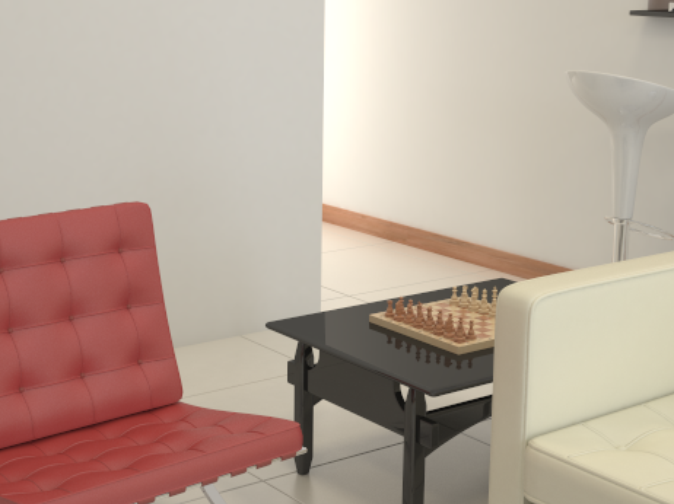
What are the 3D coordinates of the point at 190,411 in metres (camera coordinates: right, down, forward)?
(-0.36, 0.39, 3.13)

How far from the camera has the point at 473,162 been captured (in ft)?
19.7

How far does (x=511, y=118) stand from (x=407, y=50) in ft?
2.48

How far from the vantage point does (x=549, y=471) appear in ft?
8.65

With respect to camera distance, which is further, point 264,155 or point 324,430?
point 264,155

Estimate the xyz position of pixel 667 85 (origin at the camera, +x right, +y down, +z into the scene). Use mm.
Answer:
(1284, -652, 5077)

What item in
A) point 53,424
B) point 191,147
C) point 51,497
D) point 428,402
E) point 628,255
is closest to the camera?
point 51,497

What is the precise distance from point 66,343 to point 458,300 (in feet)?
4.00

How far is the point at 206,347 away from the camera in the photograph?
473cm

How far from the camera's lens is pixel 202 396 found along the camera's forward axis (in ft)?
13.8

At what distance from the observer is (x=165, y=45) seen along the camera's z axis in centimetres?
445

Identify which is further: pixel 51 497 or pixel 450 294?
pixel 450 294

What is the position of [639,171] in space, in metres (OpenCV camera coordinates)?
(1.21, -0.33, 5.24)

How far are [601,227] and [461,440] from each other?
1.84 m

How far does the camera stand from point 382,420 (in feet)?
10.8

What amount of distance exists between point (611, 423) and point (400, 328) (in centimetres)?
82

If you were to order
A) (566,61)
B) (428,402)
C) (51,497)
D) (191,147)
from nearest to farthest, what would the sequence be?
(51,497) < (428,402) < (191,147) < (566,61)

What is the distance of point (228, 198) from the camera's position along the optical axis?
4729 mm

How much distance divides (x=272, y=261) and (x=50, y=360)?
2004 mm

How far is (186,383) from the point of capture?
14.2 ft

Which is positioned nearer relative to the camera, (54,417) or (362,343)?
(54,417)

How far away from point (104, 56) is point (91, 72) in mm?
73

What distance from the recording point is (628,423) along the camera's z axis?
2.81 metres
